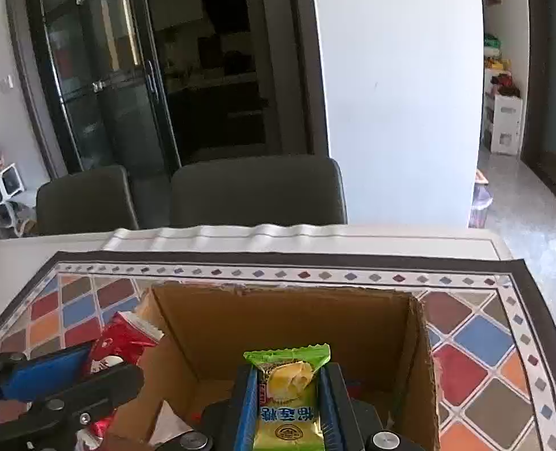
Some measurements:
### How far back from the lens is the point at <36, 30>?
135.4 cm

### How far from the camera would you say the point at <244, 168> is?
70.6 cm

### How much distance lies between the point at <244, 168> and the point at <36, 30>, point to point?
170.4 cm

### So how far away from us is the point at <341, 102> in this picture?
123.6 cm

